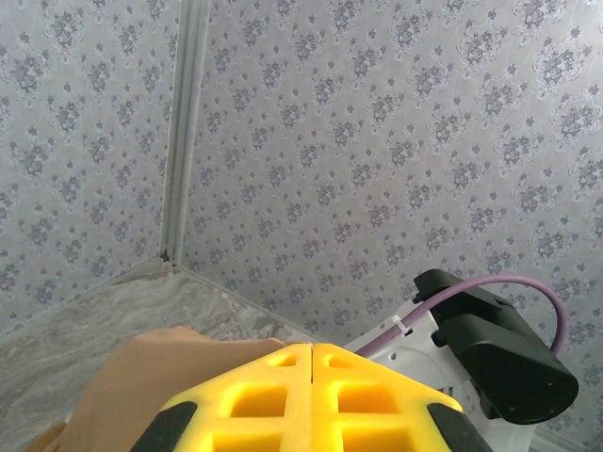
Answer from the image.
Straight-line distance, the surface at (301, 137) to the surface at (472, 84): 32 cm.
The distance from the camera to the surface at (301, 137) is 74 cm.
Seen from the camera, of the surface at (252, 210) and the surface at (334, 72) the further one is the surface at (252, 210).
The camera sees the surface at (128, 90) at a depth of 68 cm.
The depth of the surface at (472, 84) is 59 cm.
